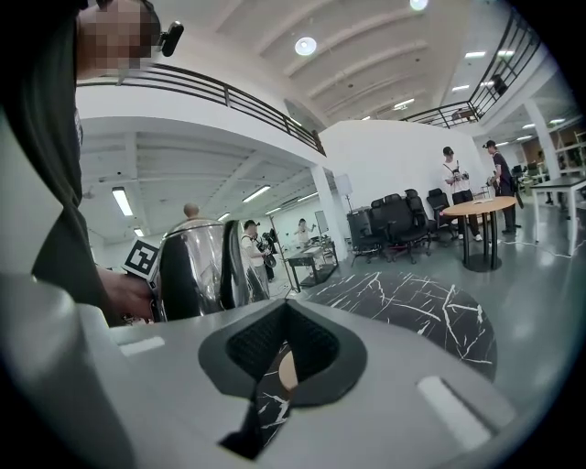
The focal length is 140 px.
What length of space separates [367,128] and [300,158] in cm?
230.7

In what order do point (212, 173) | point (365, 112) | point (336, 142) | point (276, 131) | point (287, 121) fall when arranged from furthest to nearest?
point (365, 112)
point (336, 142)
point (287, 121)
point (212, 173)
point (276, 131)

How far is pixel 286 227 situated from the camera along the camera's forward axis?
643.2 cm

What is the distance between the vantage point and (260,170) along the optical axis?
3.135 m

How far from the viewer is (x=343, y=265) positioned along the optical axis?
2.768 metres

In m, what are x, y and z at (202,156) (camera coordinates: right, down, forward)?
(-1.507, -1.277, 1.943)

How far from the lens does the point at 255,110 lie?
2.012 m

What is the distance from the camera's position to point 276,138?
2.033 metres

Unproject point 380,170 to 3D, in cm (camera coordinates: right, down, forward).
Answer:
(226.8, -154.9, 302.0)

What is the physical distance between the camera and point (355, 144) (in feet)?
10.620

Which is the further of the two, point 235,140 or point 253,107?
point 253,107

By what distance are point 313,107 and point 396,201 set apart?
200.47 inches

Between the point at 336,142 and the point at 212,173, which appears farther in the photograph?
the point at 336,142

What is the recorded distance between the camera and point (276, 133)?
81.71 inches

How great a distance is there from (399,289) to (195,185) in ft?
12.080

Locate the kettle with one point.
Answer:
[197,269]

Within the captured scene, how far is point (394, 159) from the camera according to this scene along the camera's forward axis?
2.766 meters

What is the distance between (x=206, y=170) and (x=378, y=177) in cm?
399.2
